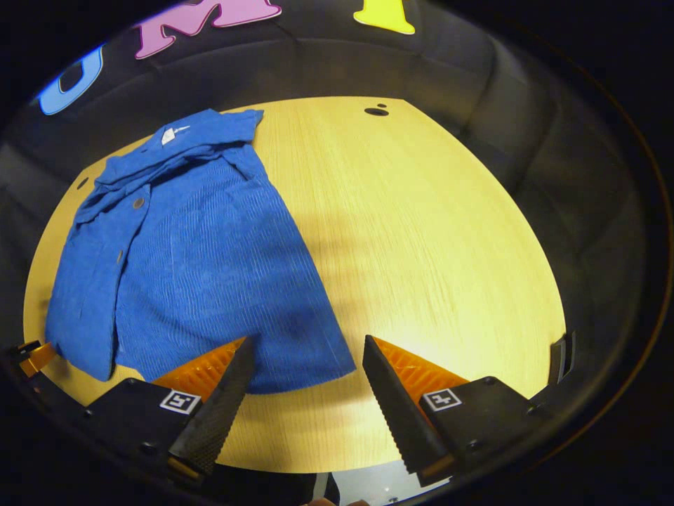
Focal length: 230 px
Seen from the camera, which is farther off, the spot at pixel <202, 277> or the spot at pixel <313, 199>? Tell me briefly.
It's the spot at pixel <313, 199>.
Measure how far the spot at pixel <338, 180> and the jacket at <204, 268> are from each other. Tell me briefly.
Close to 8 inches.
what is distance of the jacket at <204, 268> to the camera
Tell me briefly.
Roughly 7 inches.
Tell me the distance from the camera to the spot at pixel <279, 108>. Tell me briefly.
It's 17 inches away.
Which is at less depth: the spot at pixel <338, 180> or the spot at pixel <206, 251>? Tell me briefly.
The spot at pixel <206, 251> is closest.
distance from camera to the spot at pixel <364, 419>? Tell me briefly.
About 5 inches from the camera.
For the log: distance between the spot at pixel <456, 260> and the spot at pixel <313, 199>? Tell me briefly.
I'd say 7 inches.
